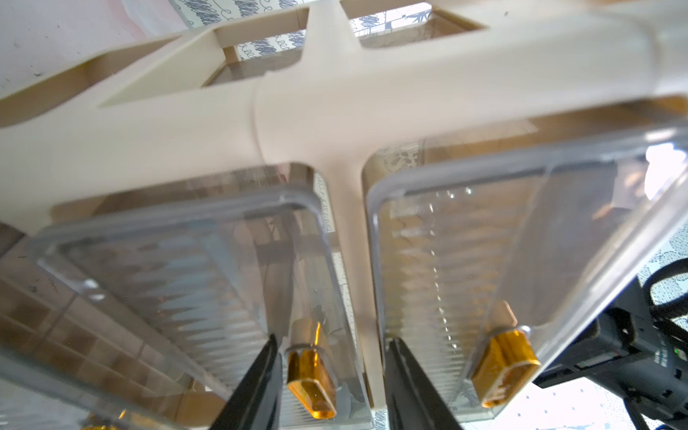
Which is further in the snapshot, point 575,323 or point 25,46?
point 25,46

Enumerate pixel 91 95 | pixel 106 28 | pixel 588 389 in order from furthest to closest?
1. pixel 588 389
2. pixel 106 28
3. pixel 91 95

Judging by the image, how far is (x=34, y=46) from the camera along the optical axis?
14.4cm

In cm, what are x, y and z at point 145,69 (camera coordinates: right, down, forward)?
(-7.2, -5.0, 9.1)

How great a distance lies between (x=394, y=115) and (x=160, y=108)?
0.050 metres

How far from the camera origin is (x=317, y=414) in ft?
0.349

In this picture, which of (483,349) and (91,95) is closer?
(91,95)

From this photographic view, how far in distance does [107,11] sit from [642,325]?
1.435 feet

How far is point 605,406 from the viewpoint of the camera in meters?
0.529

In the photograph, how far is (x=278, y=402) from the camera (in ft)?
0.311

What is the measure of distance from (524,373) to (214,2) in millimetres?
453

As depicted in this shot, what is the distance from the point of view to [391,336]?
9.1 centimetres

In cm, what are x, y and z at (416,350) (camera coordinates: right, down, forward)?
(2.7, 4.7, 10.1)

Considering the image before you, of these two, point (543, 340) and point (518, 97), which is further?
point (543, 340)

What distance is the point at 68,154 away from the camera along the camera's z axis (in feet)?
0.171

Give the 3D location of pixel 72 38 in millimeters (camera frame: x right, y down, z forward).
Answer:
(-185, -113, 167)

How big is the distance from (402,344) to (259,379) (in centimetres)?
4.7

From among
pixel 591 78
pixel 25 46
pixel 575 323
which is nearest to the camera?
pixel 591 78

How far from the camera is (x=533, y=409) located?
0.550 metres

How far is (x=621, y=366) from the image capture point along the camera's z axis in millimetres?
182

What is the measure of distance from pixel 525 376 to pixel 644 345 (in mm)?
136

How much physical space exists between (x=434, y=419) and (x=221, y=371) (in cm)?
8.0

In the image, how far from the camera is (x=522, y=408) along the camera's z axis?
1.818 feet
